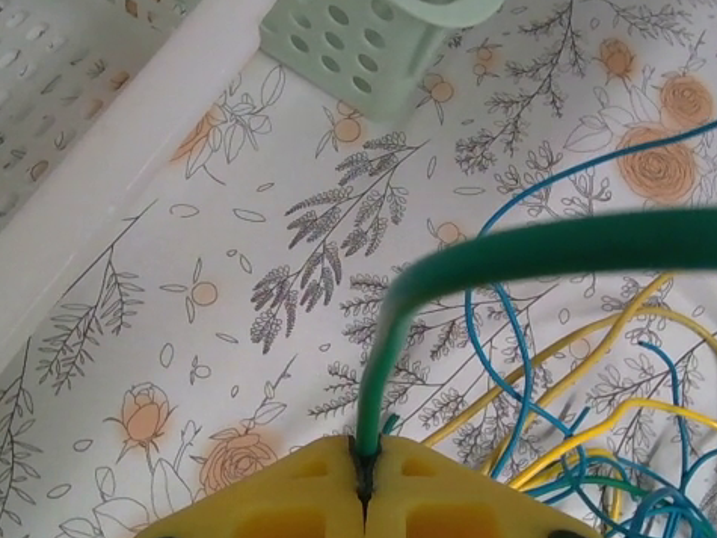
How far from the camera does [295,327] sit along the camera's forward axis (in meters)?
0.220

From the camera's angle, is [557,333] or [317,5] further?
[557,333]

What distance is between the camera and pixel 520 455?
22.1cm

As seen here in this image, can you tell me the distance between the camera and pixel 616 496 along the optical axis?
0.221 m

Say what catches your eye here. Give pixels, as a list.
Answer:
- dark green cable [544,245]

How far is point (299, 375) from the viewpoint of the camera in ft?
0.708

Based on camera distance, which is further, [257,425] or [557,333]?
[557,333]

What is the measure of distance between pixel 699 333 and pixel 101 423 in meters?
0.236

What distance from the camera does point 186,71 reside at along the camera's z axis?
125 millimetres

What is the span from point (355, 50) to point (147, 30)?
8.5 centimetres

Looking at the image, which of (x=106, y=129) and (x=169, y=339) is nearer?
(x=106, y=129)

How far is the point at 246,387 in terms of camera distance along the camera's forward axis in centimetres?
21.2

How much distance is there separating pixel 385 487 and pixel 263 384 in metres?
0.144

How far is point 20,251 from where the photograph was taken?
10.9cm

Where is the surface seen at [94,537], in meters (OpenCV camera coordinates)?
(-0.086, 0.087, 0.192)

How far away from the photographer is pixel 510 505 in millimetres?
70

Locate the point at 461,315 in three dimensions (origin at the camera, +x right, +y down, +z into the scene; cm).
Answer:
(4.0, 1.8, 23.2)

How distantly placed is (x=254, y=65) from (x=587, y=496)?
21.6cm
